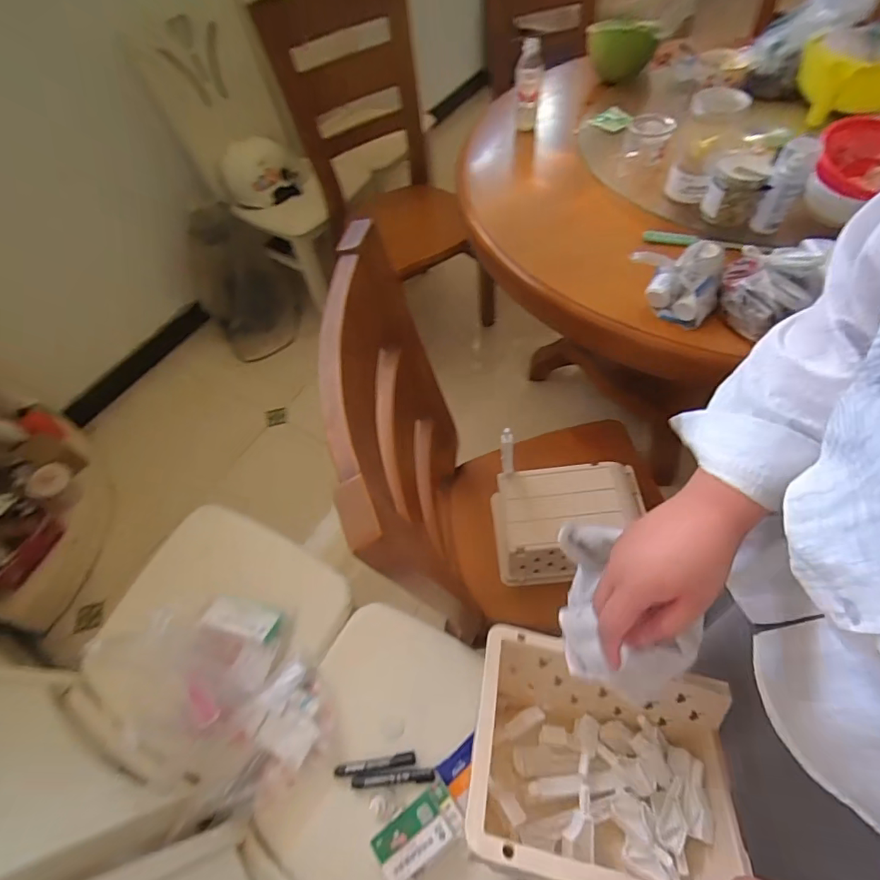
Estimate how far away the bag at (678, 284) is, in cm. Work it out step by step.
Opposite edges: (631, 257), (725, 257)
Real size across the view ≈ 15.0 cm
Size in the image = 725 - 631 = 94 px
Focal length ≈ 490 px
Distance from the camera = focal length × real size / size in the image = 490 × 15.0 / 94 = 78.2 cm
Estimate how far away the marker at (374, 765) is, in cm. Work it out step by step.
Opposite edges: (334, 772), (416, 757)
Real size across the view ≈ 13.5 cm
Size in the image = √((416 - 334)² + (772 - 757)²) = 83 px
Distance from the camera = focal length × real size / size in the image = 490 × 13.5 / 83 = 79.7 cm
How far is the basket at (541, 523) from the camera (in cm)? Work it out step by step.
Opposite edges: (492, 510), (646, 510)
Real size across the view ≈ 28.5 cm
Size in the image = 646 - 492 = 154 px
Distance from the camera = focal length × real size / size in the image = 490 × 28.5 / 154 = 90.7 cm
